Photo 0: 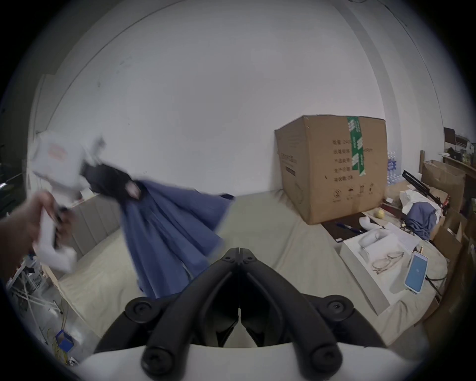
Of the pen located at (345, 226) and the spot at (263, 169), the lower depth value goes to the pen located at (345, 226).
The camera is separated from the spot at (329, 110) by 93.9cm.
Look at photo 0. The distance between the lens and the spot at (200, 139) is 109.4cm.
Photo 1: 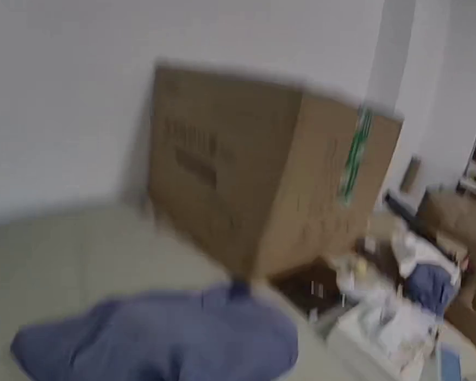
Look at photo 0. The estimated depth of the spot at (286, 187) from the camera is 102.6cm.
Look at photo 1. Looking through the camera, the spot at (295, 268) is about 85.1cm away.
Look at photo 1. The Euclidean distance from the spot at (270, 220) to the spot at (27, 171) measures 74.3cm.
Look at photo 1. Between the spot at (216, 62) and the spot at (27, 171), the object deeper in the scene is the spot at (216, 62).
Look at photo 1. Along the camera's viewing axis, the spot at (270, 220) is 66.1cm out.
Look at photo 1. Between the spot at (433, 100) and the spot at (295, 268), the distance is 229.0cm.
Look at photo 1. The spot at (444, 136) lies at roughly 226.5cm from the camera.
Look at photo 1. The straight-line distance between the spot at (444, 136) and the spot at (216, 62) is 212.2cm.
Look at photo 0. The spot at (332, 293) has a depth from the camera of 26.3cm.
